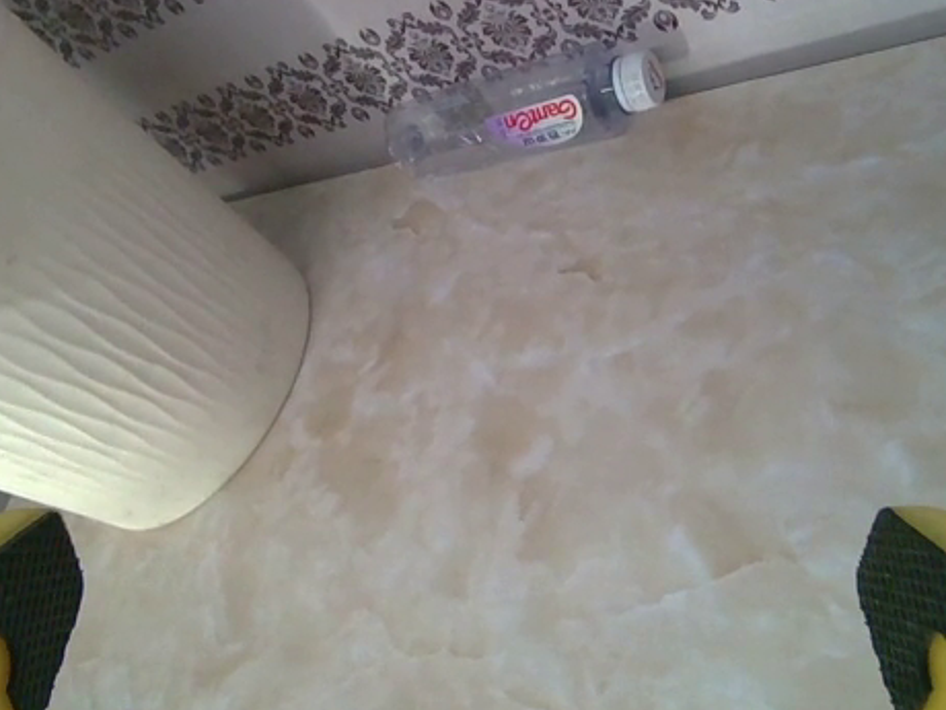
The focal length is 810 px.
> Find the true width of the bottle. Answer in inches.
I'd say 2.0 inches.
